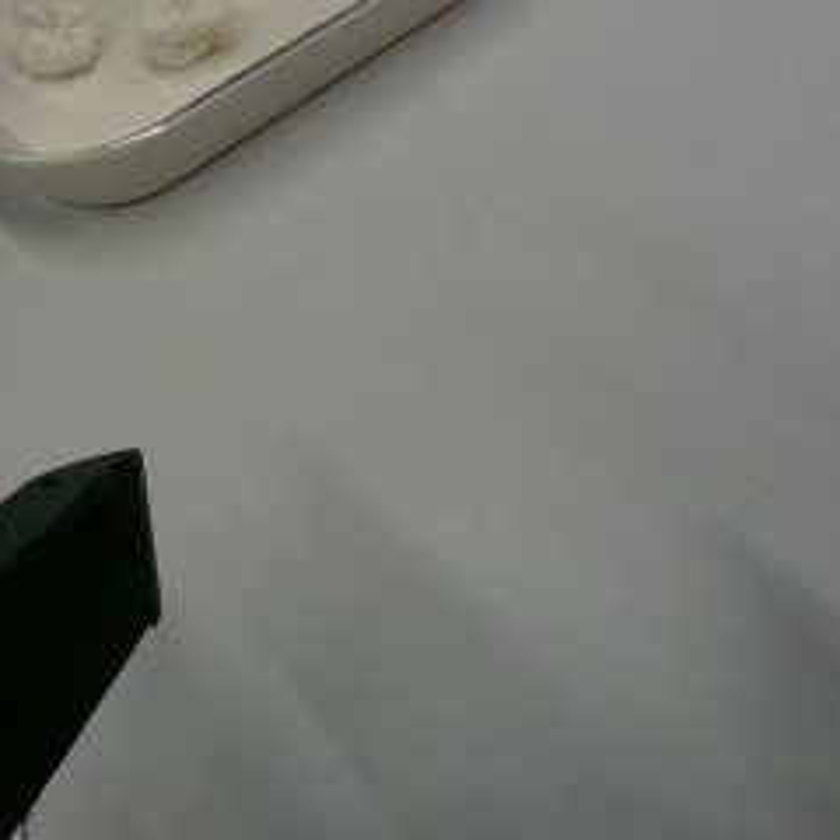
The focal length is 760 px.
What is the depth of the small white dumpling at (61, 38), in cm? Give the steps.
Physical size ≈ 2.2 cm
Edges: (8, 38), (99, 38)
Size in the image = 99 − 8 = 91 px
Distance from the camera = focal length × physical size ÷ size in the image = 760 × 2.2 ÷ 91 = 18.4 cm
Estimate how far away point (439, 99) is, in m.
0.177
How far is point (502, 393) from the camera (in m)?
0.133
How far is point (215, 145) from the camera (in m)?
0.163
